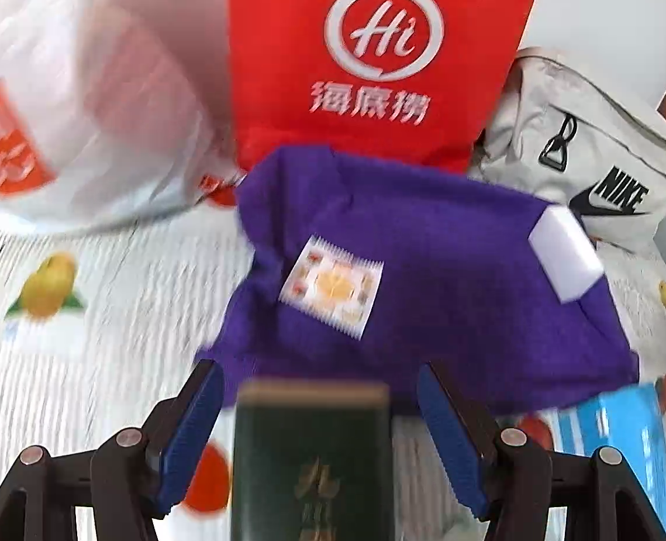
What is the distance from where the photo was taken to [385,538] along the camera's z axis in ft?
0.44

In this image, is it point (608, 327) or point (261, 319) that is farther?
point (608, 327)

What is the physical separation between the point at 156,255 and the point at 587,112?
43.9cm

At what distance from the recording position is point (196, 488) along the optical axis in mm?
182

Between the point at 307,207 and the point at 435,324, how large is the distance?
14.2 cm

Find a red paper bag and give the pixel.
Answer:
(374,31)

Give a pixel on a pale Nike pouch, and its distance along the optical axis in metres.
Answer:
(590,160), 0.301 metres

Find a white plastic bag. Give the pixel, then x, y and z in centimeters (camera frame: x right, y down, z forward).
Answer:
[52,102], at (-15.4, -9.5, 13.7)

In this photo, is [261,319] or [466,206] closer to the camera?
[261,319]

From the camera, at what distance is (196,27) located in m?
0.28

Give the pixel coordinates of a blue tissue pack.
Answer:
(641,433)

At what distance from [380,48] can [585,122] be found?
238 mm

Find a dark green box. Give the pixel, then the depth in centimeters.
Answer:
(313, 493), 14.1 centimeters

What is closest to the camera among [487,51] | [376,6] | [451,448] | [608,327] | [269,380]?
[451,448]

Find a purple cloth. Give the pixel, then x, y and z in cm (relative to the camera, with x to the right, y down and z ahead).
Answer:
(415, 289), at (6.6, 1.5, 28.2)

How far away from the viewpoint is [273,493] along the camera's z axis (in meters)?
0.14

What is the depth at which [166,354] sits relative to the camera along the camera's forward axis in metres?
0.23

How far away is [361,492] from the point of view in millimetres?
145

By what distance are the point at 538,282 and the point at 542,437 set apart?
149mm

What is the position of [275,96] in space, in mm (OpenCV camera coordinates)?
(-46, -141, 265)

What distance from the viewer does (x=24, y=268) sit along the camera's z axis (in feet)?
0.77

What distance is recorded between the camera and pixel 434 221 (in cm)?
32.7

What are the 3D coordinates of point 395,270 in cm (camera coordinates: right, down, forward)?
(5.1, 0.0, 28.8)
